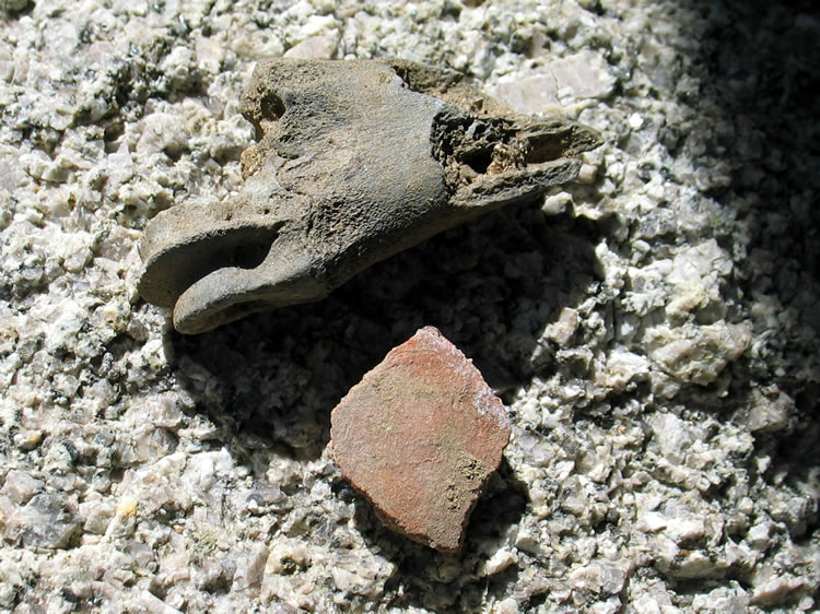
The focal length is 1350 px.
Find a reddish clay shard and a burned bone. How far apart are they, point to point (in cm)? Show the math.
Reddish clay shard: at (422, 438), depth ≈ 17.5 cm
Burned bone: at (346, 184), depth ≈ 17.6 cm
Gap in the image plane ≈ 3.5 cm
Depth gap = 17.6 - 17.5 = 0.1 cm
Straight-line distance = sqrt(gap in the image plane^2 + depth gap^2) = sqrt(3.5^2 + 0.1^2) = 3.5 cm
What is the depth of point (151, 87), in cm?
20.5
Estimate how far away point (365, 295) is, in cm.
19.5
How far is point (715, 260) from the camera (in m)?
0.202
